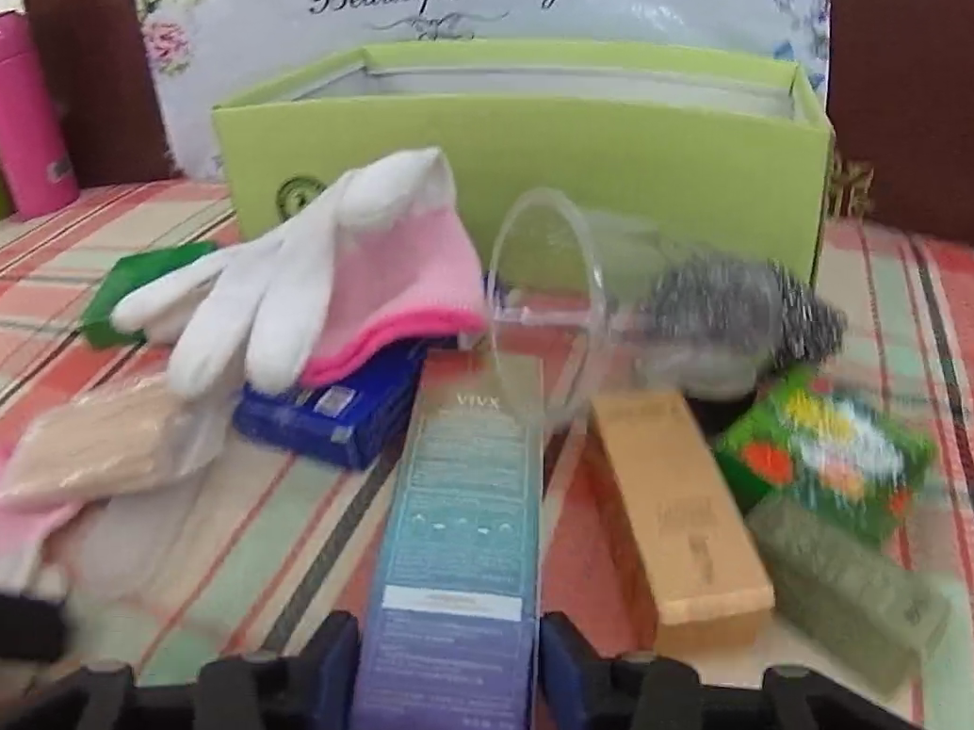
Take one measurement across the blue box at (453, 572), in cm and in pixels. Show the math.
Real span ≈ 3.3 cm
Endpoints: (377, 566), (537, 579)
Span in pixels = sqrt((537 - 377)^2 + (579 - 566)^2) = 161 px
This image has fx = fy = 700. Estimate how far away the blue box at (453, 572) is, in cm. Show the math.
Depth = focal length * real span / span in pixels = 700 * 3.3 / 161 = 14.3 cm
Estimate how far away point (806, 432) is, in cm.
19.9
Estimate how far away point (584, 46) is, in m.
0.354
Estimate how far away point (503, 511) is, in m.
0.155
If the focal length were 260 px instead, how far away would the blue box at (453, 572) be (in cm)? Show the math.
Depth = focal length * real span / span in pixels = 260 * 3.3 / 161 = 5.3 cm
